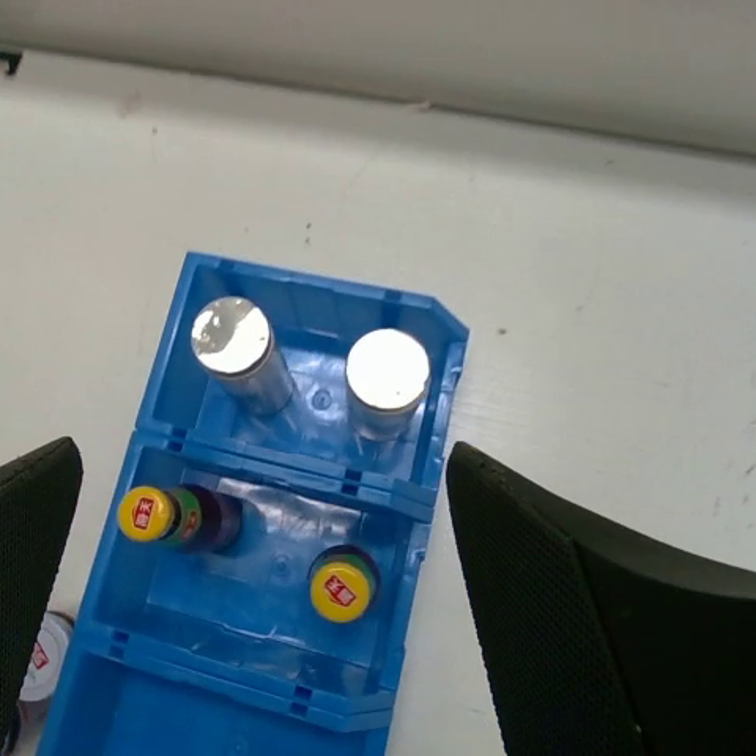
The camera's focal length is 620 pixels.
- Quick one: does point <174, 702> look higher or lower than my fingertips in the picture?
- lower
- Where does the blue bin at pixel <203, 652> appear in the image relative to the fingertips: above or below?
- below
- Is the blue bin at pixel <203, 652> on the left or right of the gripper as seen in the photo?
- left
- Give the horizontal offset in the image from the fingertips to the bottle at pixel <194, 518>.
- left: 58 millimeters
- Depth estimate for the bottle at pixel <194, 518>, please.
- ~426 millimeters
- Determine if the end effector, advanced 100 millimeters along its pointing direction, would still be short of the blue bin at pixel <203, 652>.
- no
